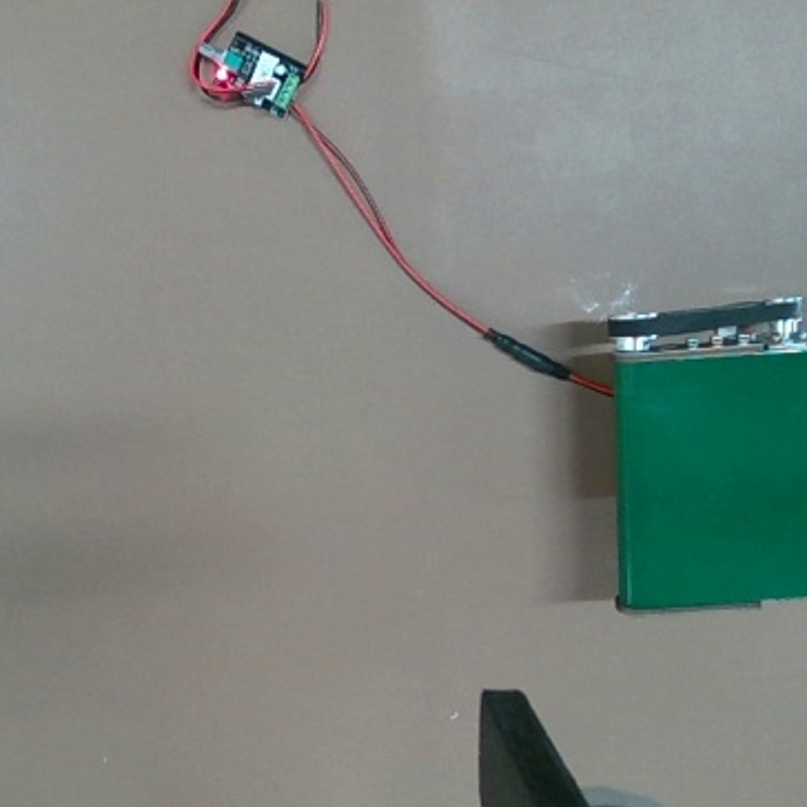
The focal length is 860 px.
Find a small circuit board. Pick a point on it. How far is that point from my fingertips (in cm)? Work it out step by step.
Where the fingertips would meet: pixel (232, 713), depth ≈ 16.4 cm
Small circuit board: pixel (251, 63), depth ≈ 52.5 cm
Forward = object depth - fingertip depth = 52.5 - 16.4 = 36.1 cm
Right of the fingertips ≈ -1.1 cm
Down from the fingertips ≈ -26.2 cm
Straight-line distance = √(forward² + right² + down²) = √(36.1² + (-1.1)² + (-26.2)²) = 44.6 cm
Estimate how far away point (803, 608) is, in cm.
57.7
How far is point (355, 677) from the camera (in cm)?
59.5
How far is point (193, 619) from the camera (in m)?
0.592
